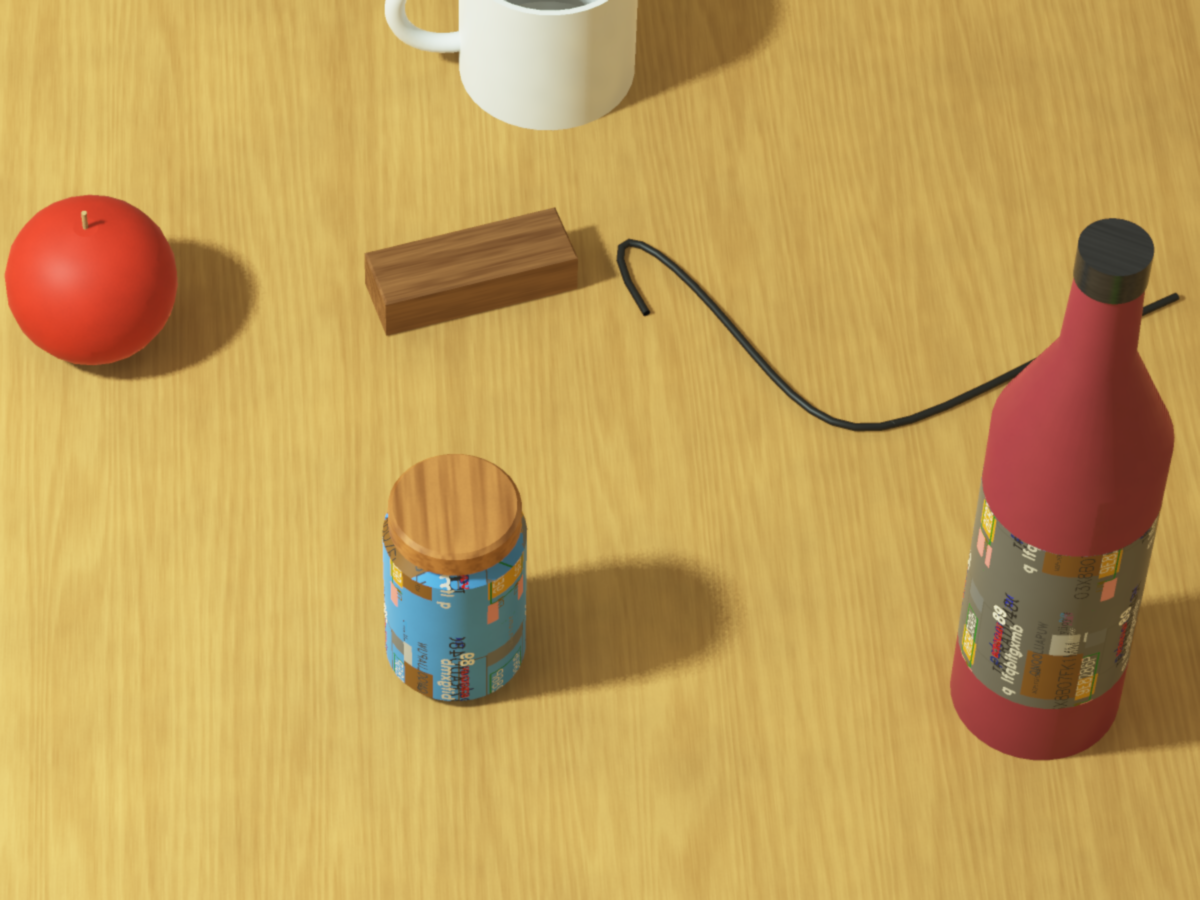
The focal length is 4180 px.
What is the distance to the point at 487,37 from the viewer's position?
2035 mm

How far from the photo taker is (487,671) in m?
1.837

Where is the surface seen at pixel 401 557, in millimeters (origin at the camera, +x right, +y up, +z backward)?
(-85, -46, -1789)

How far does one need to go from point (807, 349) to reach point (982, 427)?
3.66 inches

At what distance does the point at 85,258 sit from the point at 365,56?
0.243 meters

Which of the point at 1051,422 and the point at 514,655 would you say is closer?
the point at 1051,422

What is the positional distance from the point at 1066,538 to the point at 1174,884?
0.184 m

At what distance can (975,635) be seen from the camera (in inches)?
71.02

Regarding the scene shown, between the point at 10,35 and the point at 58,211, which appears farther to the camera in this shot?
the point at 10,35

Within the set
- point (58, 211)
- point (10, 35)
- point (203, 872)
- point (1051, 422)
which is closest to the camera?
point (1051, 422)

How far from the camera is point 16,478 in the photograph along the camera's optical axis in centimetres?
192.7

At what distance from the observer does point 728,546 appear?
1912 mm

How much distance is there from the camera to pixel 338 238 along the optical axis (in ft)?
6.636

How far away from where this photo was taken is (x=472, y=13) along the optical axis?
203.4cm

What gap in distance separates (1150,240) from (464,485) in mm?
331

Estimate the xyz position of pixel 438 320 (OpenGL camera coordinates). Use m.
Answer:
(-0.077, 0.062, -1.988)

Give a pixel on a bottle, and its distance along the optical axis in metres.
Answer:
(1066, 518), 1.706 metres

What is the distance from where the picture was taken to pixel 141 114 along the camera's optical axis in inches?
81.50
